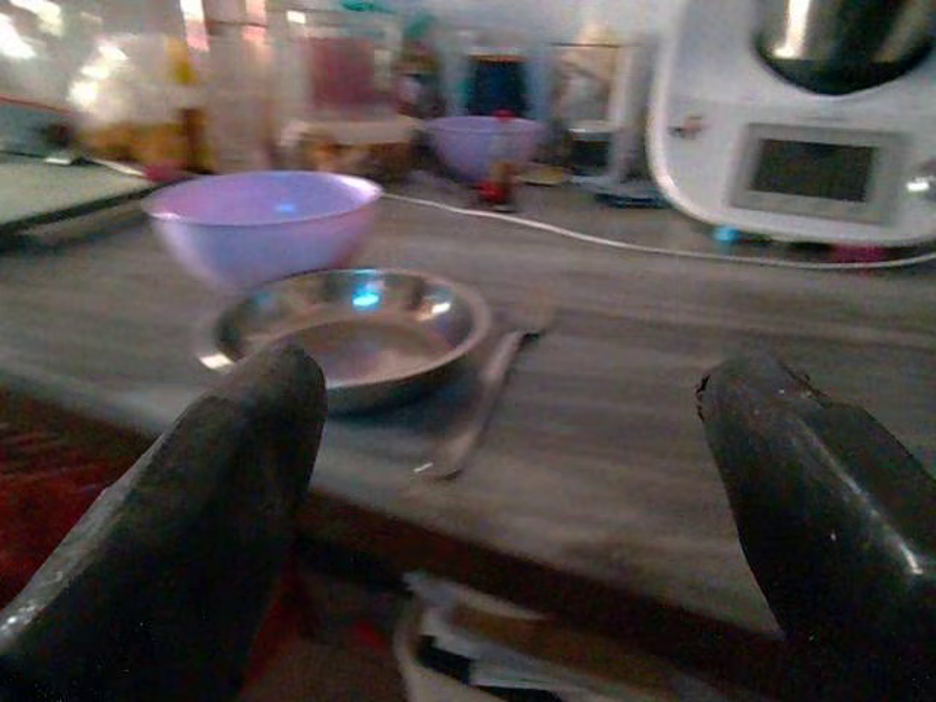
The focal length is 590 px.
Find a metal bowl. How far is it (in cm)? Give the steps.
Location: (388, 335)
Edges: (199, 340), (481, 340)
Apparent span = 481 - 199 = 282 px
Physical span ~ 13.5 cm
Depth = focal length * physical span / apparent span = 590 * 13.5 / 282 = 28.2 cm
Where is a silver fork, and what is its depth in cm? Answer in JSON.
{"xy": [534, 315], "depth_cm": 34.9}
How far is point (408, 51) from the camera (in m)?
0.805
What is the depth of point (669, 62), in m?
0.543
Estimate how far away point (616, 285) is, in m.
0.398
